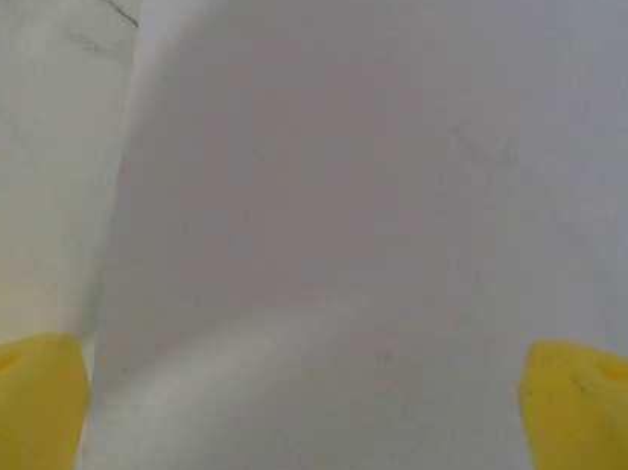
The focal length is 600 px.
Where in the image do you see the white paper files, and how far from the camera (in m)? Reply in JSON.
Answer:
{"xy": [423, 125], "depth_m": 0.137}

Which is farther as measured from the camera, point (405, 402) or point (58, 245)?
point (405, 402)

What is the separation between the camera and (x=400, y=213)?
0.452 ft

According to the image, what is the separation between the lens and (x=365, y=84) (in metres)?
0.125

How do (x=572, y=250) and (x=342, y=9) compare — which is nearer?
(x=342, y=9)

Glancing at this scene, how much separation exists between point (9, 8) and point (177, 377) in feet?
0.233

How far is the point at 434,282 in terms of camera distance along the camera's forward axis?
14.8cm

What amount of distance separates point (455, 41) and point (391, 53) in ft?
0.065

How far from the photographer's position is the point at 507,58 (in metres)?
0.148

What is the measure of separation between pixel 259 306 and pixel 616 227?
0.411ft

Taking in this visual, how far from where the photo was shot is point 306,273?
0.128 metres

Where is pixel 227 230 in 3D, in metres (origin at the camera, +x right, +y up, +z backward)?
(-0.017, 0.001, -0.115)

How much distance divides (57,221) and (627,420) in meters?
0.085

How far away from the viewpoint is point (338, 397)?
5.49 inches

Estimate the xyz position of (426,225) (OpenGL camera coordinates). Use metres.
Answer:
(0.027, 0.002, -0.143)

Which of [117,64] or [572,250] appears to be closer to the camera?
[117,64]

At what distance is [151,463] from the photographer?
0.115 m

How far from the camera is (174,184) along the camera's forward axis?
10.7 centimetres
